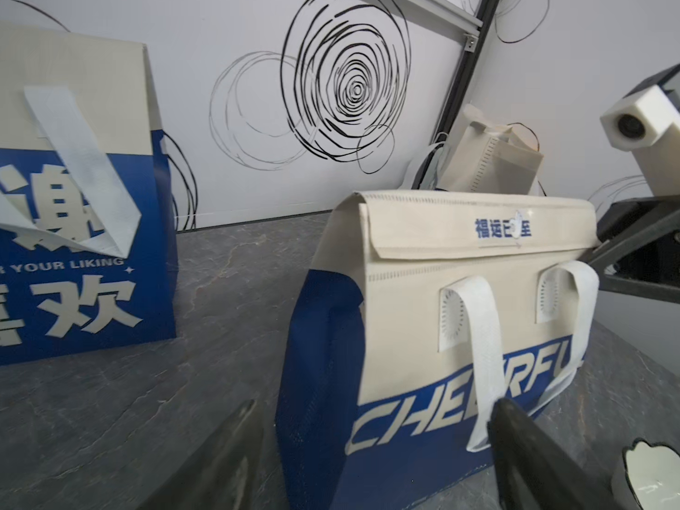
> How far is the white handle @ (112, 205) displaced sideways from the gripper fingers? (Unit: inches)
Left by 8.2 in
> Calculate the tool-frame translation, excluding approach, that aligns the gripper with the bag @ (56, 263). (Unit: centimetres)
Left by 25.2 cm, down by 4.0 cm
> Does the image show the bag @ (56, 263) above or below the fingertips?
Above
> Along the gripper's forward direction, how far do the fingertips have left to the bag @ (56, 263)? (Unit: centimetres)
About 14.7 cm
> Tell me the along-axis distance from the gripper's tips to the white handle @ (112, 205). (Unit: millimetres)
About 165 mm
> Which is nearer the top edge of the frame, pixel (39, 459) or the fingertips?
The fingertips
